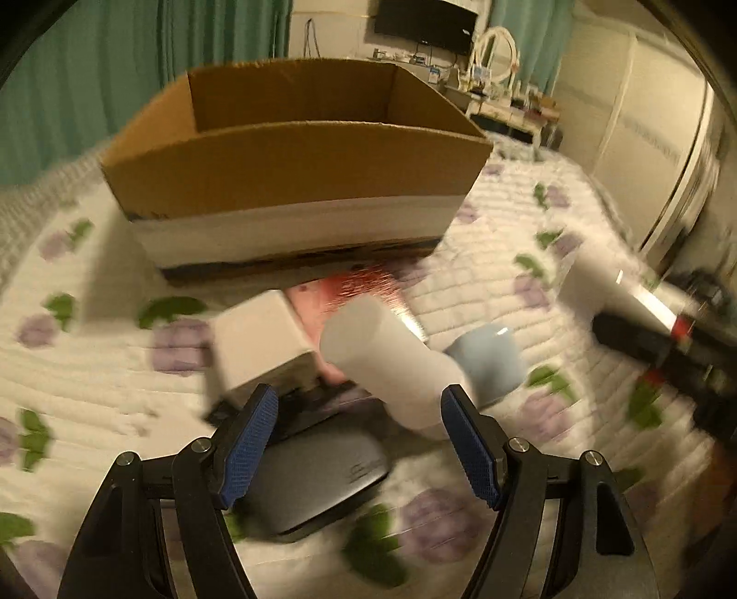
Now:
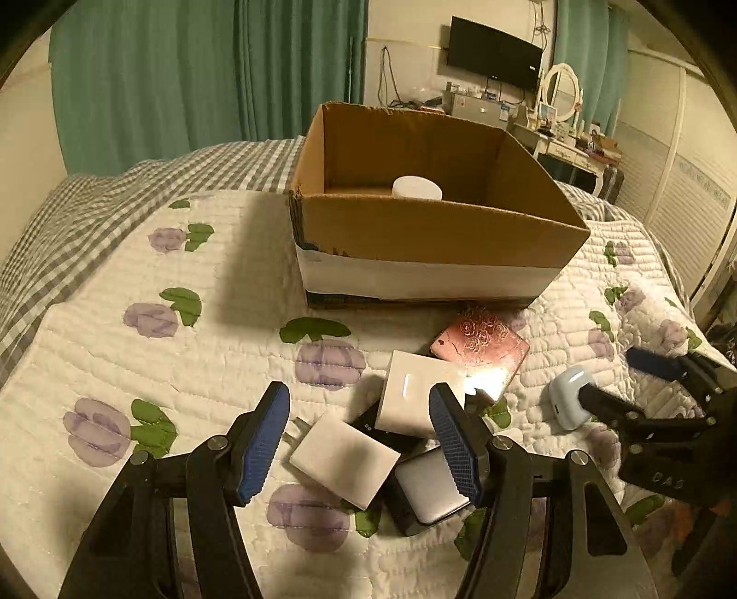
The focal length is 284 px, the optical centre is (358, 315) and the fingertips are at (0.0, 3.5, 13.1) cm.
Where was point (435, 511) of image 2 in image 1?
[296, 516]
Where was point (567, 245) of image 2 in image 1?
[465, 162]
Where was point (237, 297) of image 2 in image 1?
[102, 290]
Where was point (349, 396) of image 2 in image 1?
[205, 382]
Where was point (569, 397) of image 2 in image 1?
[493, 358]
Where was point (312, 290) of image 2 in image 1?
[160, 266]
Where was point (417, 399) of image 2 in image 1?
[253, 367]
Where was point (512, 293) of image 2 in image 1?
[403, 234]
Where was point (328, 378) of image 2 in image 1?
[182, 363]
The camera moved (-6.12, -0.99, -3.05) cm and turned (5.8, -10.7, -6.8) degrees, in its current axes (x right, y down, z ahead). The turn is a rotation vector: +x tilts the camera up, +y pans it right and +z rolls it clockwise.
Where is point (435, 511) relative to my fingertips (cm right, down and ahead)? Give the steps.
Same point in image 1: (296, 516)
Lens distortion: too large to triangulate
Depth ~ 11.6 cm
Right of the camera ~ 4.0 cm
Down from the camera ~ 10.0 cm
Offset = (right, down, depth) - fingertips = (4.0, 10.0, 11.6) - (0.0, 3.5, 13.1) = (4.0, 6.5, -1.5) cm
Is that point where the fingertips would close? no
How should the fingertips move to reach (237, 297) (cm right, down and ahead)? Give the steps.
Same point in image 1: (102, 290)
Lens distortion: too large to triangulate
Depth ~ 21.9 cm
Right of the camera ~ -9.9 cm
Down from the camera ~ -1.5 cm
Offset = (right, down, depth) - fingertips = (-9.9, -1.5, 21.9) - (0.0, 3.5, 13.1) = (-9.9, -5.0, 8.8) cm
Is that point where the fingertips would close? no
